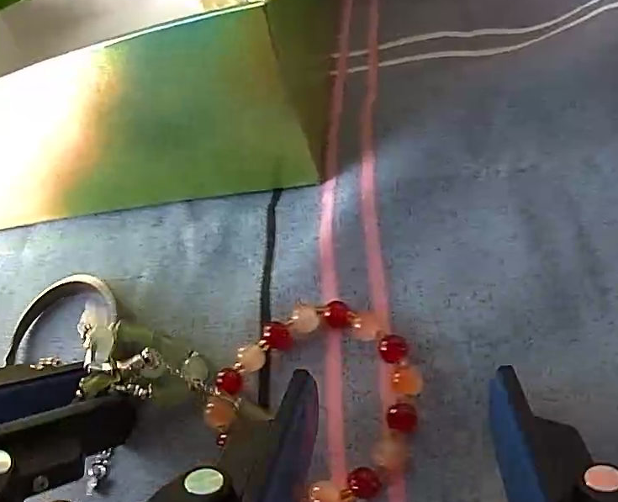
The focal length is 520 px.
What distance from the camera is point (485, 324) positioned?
0.446 feet

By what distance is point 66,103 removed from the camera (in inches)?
6.03

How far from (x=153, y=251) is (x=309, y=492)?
10.3 centimetres

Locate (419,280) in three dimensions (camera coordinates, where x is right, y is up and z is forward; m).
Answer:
(0.032, -0.009, 0.149)

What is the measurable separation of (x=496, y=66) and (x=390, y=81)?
0.144 ft

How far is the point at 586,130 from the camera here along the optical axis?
0.16 m

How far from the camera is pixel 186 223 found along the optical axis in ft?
0.61

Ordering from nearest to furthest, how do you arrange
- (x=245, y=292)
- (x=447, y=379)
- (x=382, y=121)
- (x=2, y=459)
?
(x=2, y=459), (x=447, y=379), (x=245, y=292), (x=382, y=121)

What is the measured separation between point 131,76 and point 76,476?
0.11 m

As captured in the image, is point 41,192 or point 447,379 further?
point 41,192

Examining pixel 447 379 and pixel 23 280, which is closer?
pixel 447 379

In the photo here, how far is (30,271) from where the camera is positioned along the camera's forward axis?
19.7 centimetres

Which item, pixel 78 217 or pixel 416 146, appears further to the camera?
pixel 78 217

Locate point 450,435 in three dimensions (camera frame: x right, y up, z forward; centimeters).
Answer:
(3.4, -4.7, 12.1)

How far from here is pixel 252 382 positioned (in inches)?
5.68

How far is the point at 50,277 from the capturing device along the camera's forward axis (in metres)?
0.19

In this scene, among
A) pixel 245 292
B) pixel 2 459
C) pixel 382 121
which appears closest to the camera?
pixel 2 459

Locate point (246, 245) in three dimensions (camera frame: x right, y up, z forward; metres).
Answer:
(-0.021, 0.002, 0.174)

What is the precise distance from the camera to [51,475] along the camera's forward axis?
0.11 metres

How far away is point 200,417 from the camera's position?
142mm

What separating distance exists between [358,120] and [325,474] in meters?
0.13

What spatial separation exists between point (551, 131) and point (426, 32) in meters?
0.08

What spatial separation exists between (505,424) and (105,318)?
5.25 inches
